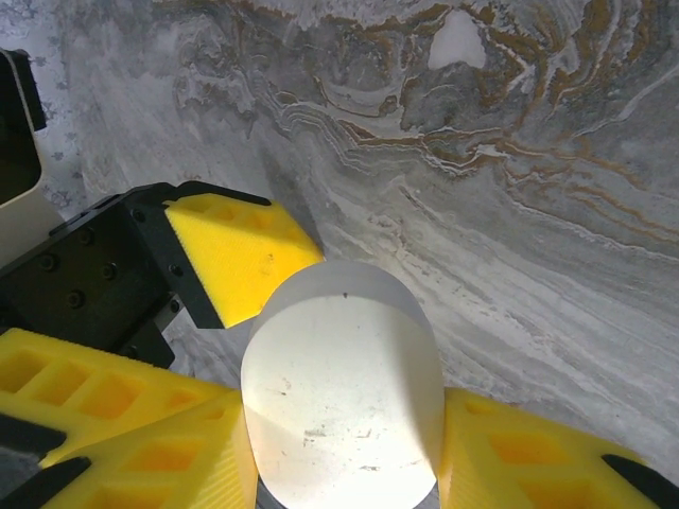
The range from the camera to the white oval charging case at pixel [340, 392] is 76 millimeters.
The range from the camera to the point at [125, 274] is 157 millimeters.
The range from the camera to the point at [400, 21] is 149 millimeters.
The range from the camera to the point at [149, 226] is 158 millimeters.
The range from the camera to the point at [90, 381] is 92 millimeters.
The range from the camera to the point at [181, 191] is 162 millimeters.
